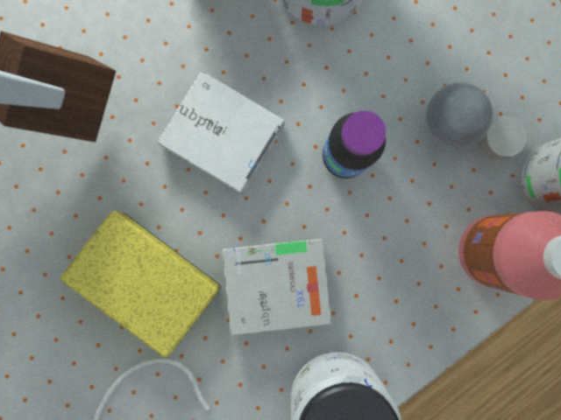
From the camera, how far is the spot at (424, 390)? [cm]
About 132.0 cm
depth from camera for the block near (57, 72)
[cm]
About 44.1 cm
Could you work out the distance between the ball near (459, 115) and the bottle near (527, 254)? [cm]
About 13.4 cm
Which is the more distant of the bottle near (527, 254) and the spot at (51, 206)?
The spot at (51, 206)
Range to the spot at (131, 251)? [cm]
About 50.7 cm
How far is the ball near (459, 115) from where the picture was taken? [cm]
About 48.7 cm
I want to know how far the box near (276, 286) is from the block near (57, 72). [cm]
About 23.7 cm
